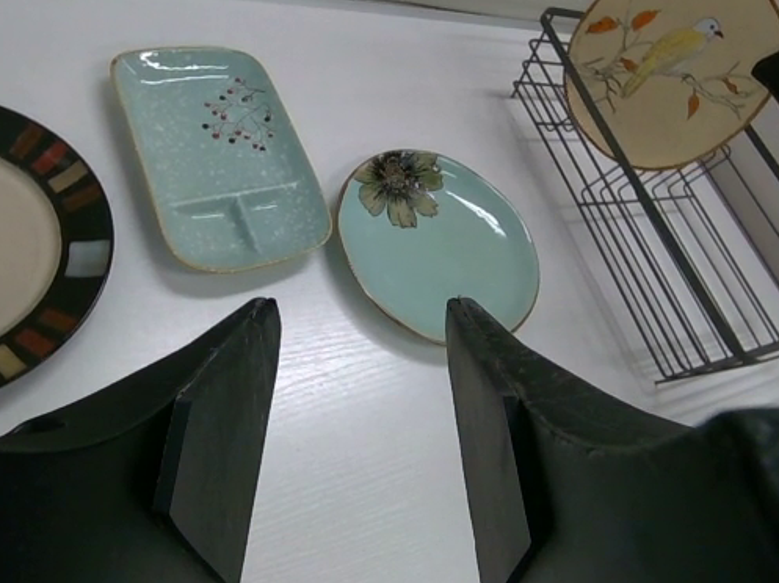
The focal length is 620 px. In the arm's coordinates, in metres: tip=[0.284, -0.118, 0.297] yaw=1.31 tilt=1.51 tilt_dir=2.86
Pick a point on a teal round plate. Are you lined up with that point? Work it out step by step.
Teal round plate: pixel (430, 235)
Going straight down, the gripper lands at: (188, 522)
Gap right in the picture ≈ 0.167 m
Gap up in the picture ≈ 0.250 m
Picture right, in the arm's axes = (cos(yaw), sin(yaw)) = (cos(1.31), sin(1.31)) = (0.258, 0.966)
Picture up, in the arm's axes = (-sin(yaw), cos(yaw)) = (-0.966, 0.258)
Move = gap right × picture right + gap up × picture up = 0.167 × (0.258, 0.966) + 0.250 × (-0.966, 0.258) = (-0.198, 0.226) m
Target = tip + move = (0.284, -0.118) + (-0.198, 0.226) = (0.086, 0.108) m
Length of the move = √((-0.198)² + 0.226²) = 0.300 m
Lined up (within 0.02 m)? 0.300 ≥ 0.02, so no
